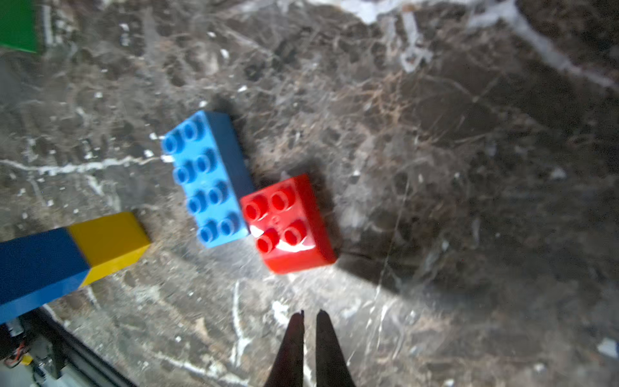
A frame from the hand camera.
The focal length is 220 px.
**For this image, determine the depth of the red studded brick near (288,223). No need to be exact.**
10 centimetres

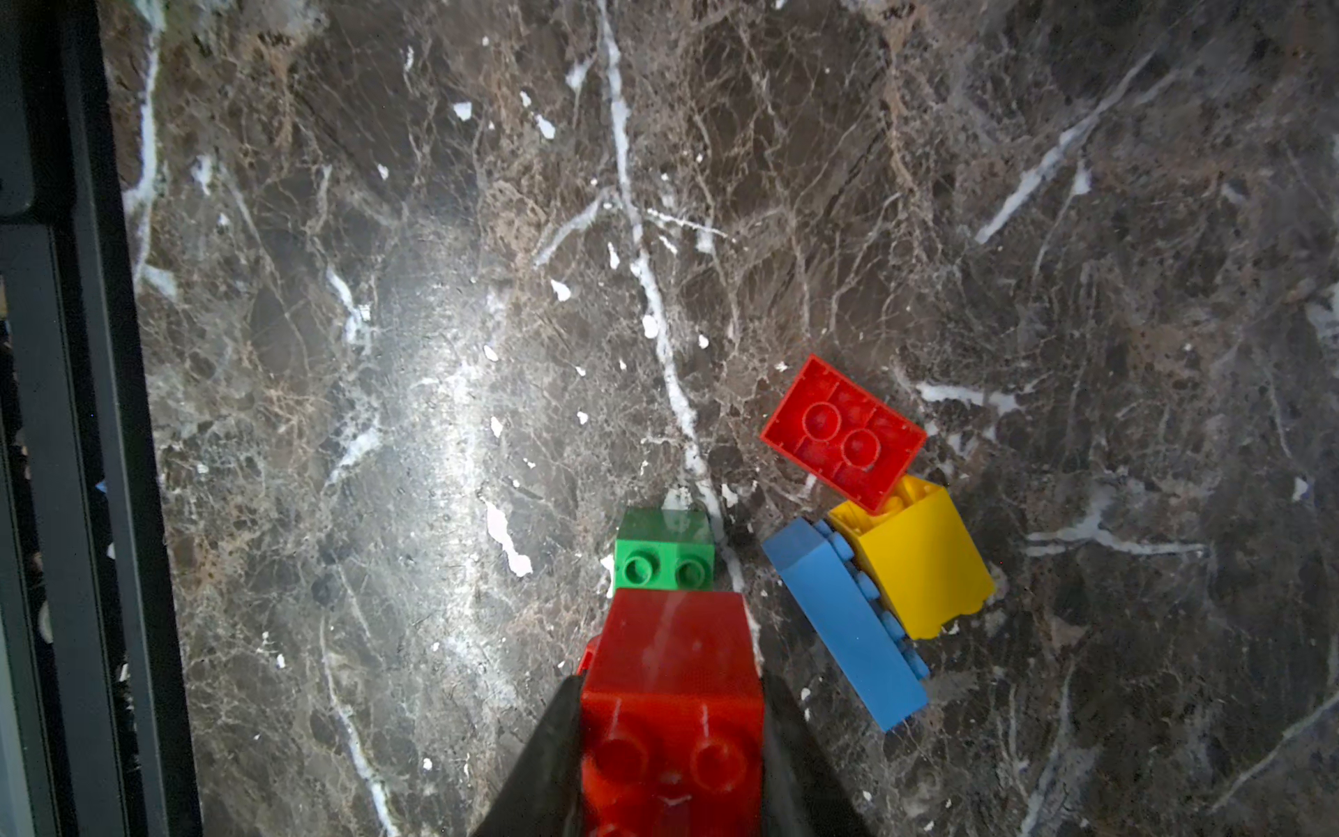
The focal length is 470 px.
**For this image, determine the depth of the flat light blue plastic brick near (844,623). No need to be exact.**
16 centimetres

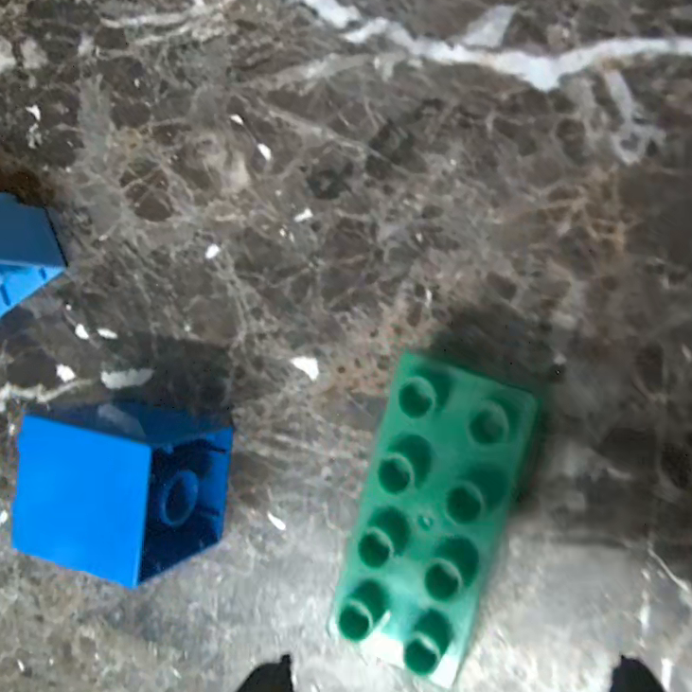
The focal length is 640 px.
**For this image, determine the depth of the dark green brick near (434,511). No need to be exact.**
14 centimetres

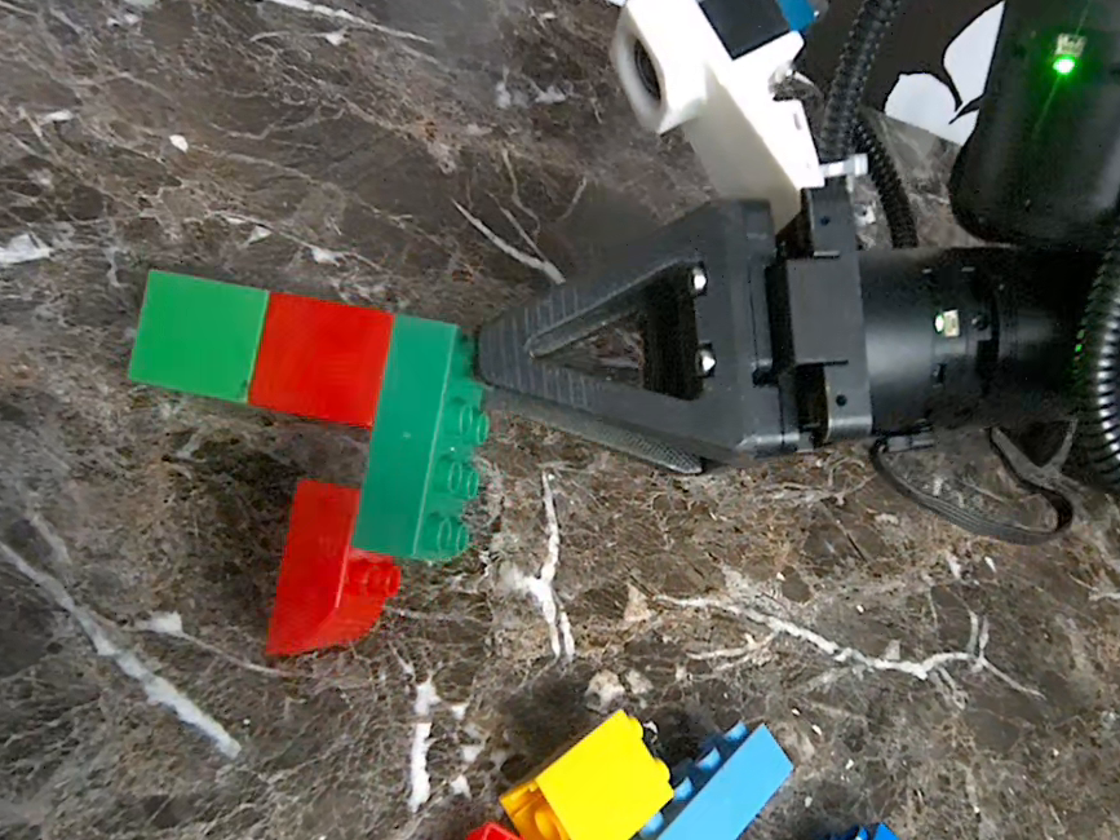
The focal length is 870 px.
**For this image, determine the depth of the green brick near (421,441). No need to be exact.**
23 centimetres

